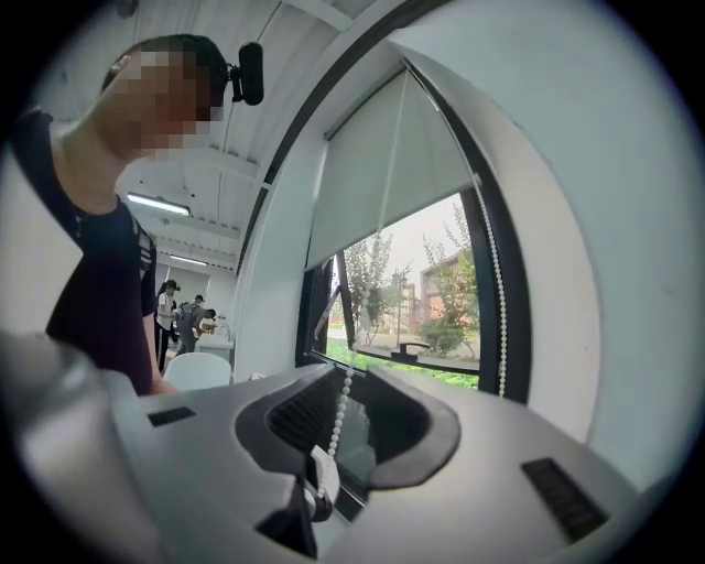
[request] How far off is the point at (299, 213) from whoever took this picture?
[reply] It's about 78.9 centimeters away.
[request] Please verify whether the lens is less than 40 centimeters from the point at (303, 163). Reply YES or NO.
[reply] NO
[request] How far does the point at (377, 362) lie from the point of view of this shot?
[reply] That's 67.9 centimeters.
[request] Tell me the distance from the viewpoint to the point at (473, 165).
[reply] About 25.4 centimeters from the camera.
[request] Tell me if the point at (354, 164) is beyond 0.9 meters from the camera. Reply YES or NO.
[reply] NO
